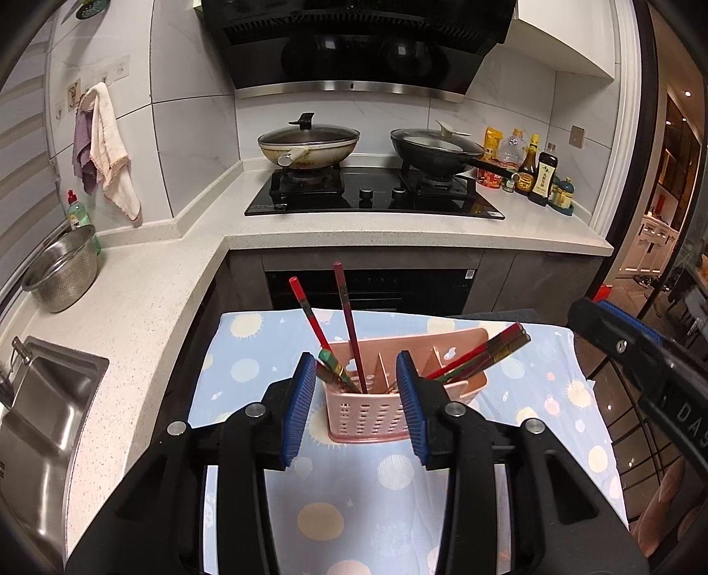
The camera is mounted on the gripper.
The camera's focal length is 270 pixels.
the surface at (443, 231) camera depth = 64 centimetres
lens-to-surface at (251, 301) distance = 75 centimetres
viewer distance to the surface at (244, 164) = 101 centimetres
